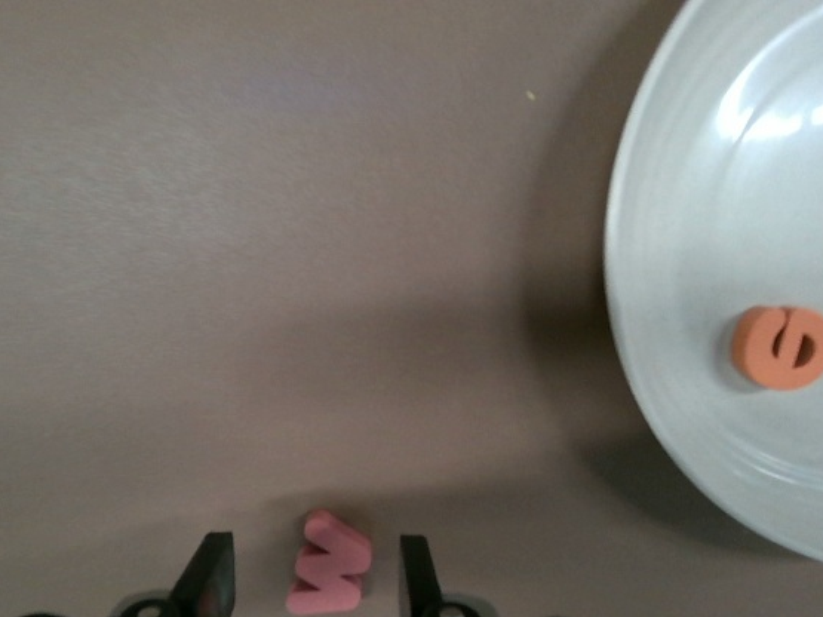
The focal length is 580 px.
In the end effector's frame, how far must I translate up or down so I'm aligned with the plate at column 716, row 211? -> 10.2 centimetres up.
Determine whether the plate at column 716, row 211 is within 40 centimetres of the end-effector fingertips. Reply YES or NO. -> YES.
